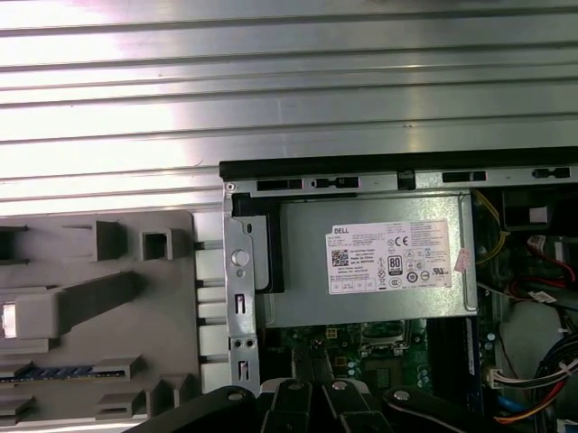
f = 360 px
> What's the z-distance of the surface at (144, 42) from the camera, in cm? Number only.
38
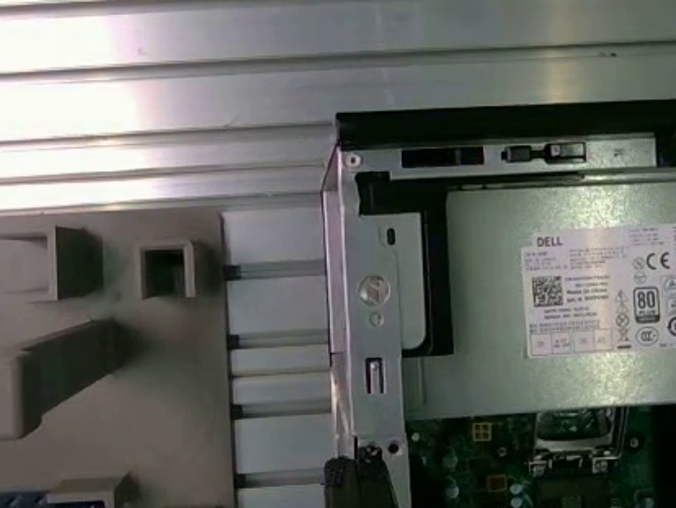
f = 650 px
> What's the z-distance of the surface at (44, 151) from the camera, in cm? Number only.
36
